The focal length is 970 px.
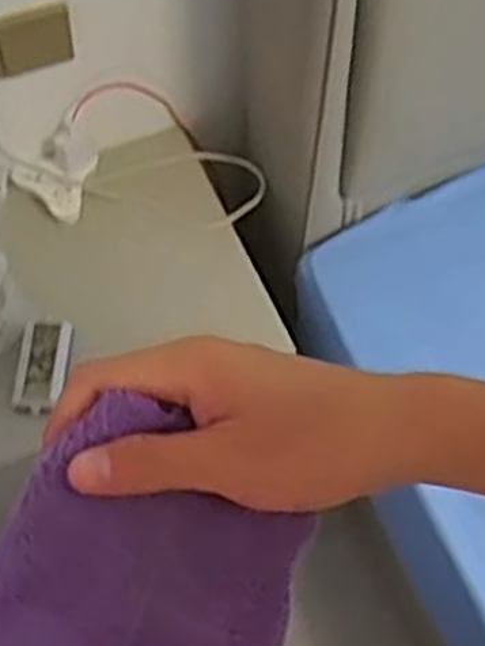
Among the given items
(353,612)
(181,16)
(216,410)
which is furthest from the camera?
(353,612)

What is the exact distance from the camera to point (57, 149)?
123.1 cm

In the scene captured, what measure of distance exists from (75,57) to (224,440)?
0.90 metres

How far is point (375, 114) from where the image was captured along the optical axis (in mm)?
1232

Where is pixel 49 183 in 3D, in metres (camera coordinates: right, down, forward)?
(-0.250, -0.181, 1.243)

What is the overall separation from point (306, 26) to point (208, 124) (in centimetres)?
22.8

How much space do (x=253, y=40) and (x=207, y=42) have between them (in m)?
0.06

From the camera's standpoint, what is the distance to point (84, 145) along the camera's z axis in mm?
1242

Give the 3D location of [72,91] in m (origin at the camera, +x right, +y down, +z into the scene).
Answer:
(-0.211, -0.288, 1.185)

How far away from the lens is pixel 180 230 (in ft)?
4.09

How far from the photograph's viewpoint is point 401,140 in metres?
1.28

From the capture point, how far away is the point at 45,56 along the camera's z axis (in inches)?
44.60

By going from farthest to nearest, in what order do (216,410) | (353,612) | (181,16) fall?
(353,612), (181,16), (216,410)

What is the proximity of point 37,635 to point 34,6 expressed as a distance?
86.4cm

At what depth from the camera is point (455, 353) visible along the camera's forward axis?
121.7 centimetres

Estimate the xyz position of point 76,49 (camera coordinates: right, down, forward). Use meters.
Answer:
(-0.199, -0.329, 1.145)

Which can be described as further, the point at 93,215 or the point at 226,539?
the point at 93,215

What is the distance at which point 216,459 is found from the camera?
352 mm

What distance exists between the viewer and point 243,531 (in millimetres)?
376

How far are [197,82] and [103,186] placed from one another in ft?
0.59

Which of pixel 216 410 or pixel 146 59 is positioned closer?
pixel 216 410

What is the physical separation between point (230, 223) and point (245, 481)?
91.1cm
